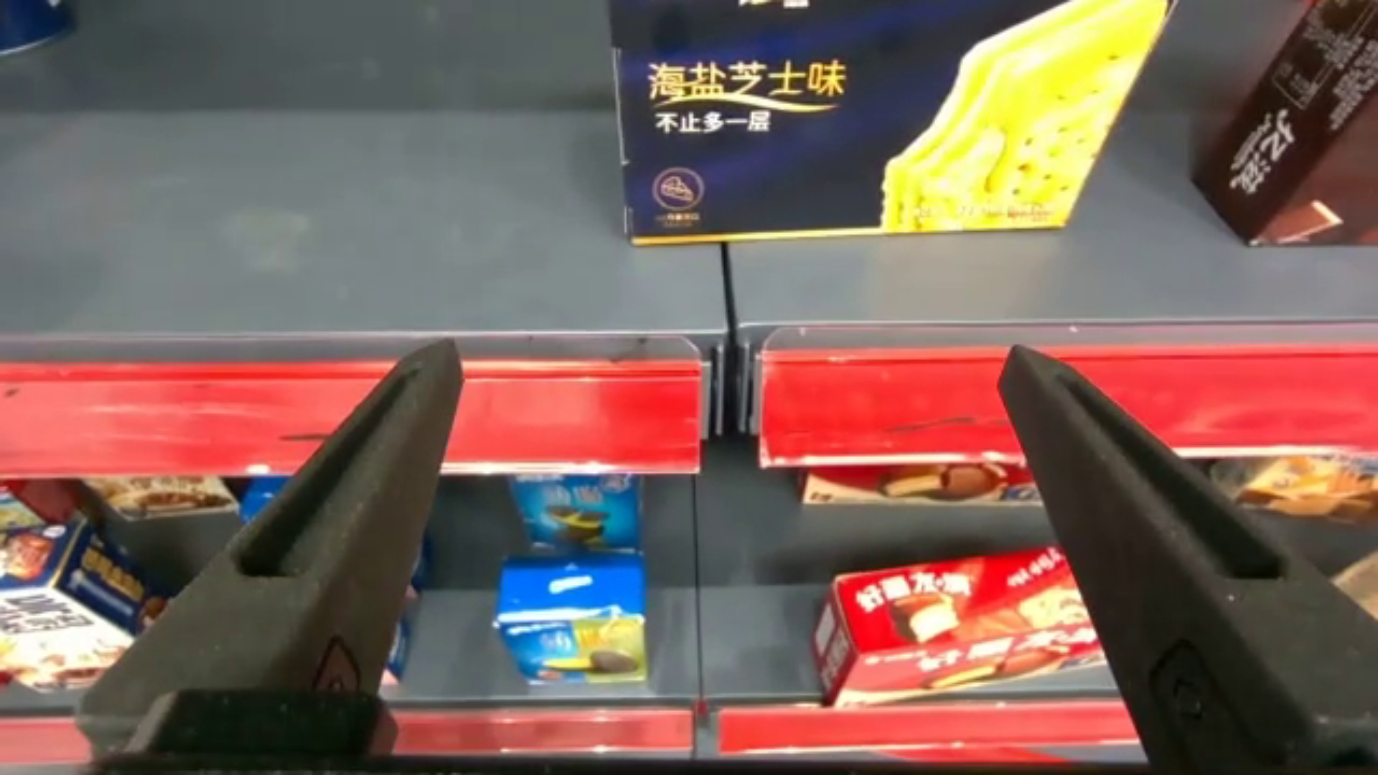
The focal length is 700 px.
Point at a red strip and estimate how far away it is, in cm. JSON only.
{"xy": [556, 416], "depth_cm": 22.8}
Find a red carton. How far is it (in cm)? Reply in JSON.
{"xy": [939, 625], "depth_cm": 46.0}
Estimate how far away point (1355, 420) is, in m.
0.233
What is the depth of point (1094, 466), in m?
0.096
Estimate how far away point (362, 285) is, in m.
0.239
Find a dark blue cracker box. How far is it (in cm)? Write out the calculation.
Position in the image: (571, 599)
Opposite edges: (496, 617), (644, 617)
Apparent size = 644 − 496 = 148 px
Physical size ≈ 9.4 cm
Depth = focal length × physical size ÷ apparent size = 700 × 9.4 ÷ 148 = 44.5 cm
